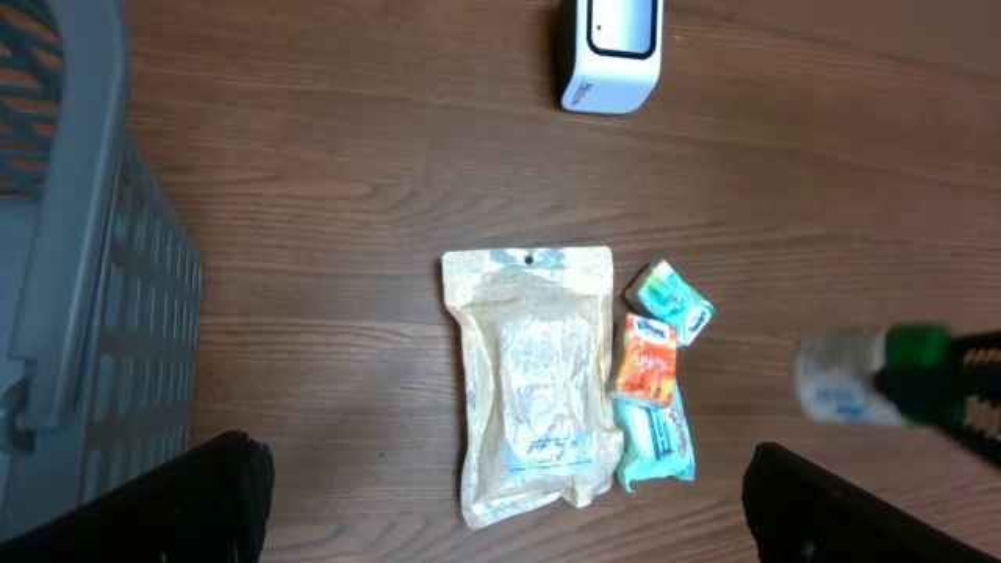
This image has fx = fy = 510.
Question: The small orange carton at column 648, row 358: how wide? No need to be exact.
Answer: 2 in

Question: How long is the small orange carton at column 648, row 358, measured along its longest visible side? No need to be exact.
Answer: 3 in

